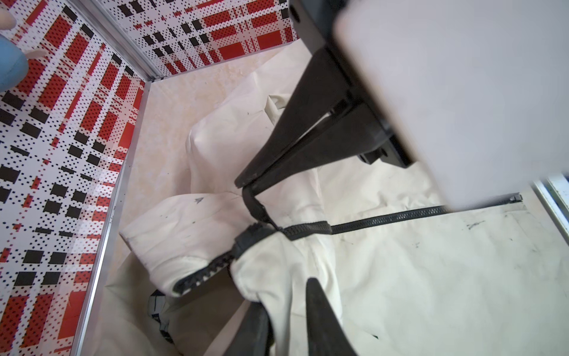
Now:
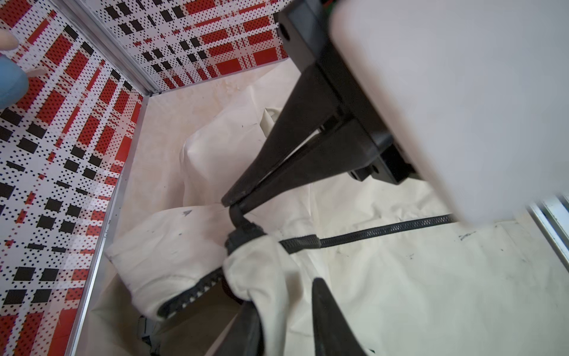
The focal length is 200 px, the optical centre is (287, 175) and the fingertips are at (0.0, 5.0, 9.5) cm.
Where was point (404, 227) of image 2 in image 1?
[411, 215]
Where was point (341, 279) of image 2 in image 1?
[345, 266]
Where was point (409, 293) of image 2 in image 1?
[414, 281]
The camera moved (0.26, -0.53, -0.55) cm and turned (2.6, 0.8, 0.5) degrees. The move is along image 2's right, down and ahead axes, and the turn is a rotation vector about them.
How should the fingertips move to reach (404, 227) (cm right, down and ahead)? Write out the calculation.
Match in image 1: (411, 215)
Lens distortion: small
Corrected for the turn = (411, 215) rotated by (-2.6, -0.8, -0.5) degrees = (409, 223)
Shift in x = 409 − 404 = 5 px, too small to triangulate
Estimated depth ≈ 29.4 cm
Right of the camera ≈ 17.2 cm
Down from the camera ≈ 7.0 cm
From the fingertips = (right, down, depth) − fingertips = (17.2, 7.0, 29.4) − (0.0, 5.0, 9.5) = (17.2, 2.0, 19.9) cm
Between the fingers? no
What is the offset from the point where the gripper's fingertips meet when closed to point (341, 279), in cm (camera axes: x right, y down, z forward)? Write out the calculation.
Match in image 1: (345, 266)
Lens distortion: small
Corrected for the turn = (345, 266) rotated by (-2.6, -0.8, -0.5) degrees = (344, 276)
Shift in x = 344 − 341 = 3 px, too small to triangulate
Estimated depth ≈ 28.2 cm
Right of the camera ≈ 7.6 cm
Down from the camera ≈ 13.6 cm
From the fingertips = (right, down, depth) − fingertips = (7.6, 13.6, 28.2) − (0.0, 5.0, 9.5) = (7.6, 8.6, 18.7) cm
Between the fingers? no
